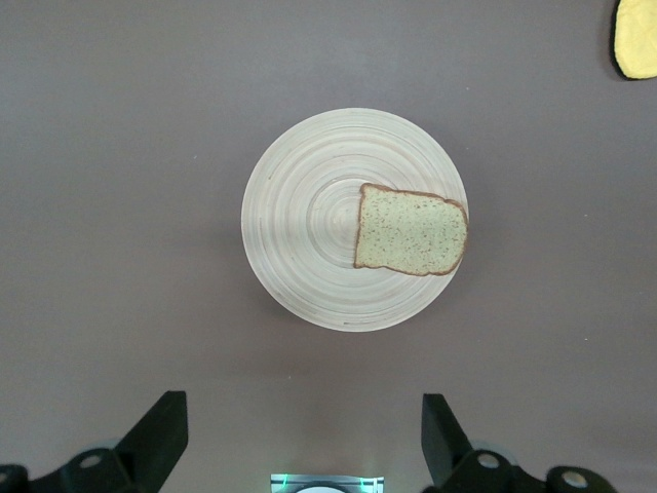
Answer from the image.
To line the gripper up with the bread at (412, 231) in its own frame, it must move 6 centimeters up.
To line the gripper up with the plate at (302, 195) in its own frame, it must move 10 centimeters up.
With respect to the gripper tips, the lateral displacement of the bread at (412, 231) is 11 centimeters right.
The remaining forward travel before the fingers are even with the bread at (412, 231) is 36 centimeters.
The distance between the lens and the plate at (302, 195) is 54 centimeters.
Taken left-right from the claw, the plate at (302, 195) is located 3 centimeters left.
